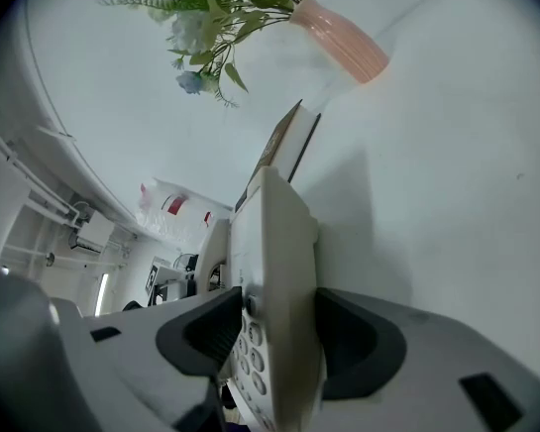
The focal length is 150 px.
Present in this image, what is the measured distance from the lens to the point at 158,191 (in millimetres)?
830

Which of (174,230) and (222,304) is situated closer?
(222,304)

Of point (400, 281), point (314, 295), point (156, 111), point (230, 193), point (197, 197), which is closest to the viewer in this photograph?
point (400, 281)

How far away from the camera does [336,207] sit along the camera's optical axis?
0.131 metres

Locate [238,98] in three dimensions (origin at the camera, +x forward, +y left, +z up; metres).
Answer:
(0.342, 0.088, 0.317)

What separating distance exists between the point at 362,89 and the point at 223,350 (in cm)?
30.2

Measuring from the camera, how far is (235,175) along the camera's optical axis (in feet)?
2.158

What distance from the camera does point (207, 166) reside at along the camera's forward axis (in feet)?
2.080

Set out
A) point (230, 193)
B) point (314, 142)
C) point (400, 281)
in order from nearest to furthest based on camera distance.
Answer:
point (400, 281) → point (314, 142) → point (230, 193)

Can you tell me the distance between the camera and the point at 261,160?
12.86 inches

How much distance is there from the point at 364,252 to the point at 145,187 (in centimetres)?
114.5

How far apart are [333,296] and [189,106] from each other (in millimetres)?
569

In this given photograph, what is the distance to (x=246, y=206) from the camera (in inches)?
4.55

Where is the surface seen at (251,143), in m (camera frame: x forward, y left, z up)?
(0.477, 0.065, 0.246)

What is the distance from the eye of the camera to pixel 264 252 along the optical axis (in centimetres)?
8.5

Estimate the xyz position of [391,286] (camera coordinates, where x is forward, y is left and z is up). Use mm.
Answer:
(65, -69, -40)

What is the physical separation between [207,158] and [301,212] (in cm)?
60.6

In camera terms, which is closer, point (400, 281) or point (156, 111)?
point (400, 281)

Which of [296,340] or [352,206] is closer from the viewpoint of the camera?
[296,340]

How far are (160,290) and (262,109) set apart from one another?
0.467m

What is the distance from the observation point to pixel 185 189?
87.4cm

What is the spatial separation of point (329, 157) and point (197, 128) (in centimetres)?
48.8

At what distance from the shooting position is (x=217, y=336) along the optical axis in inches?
2.44
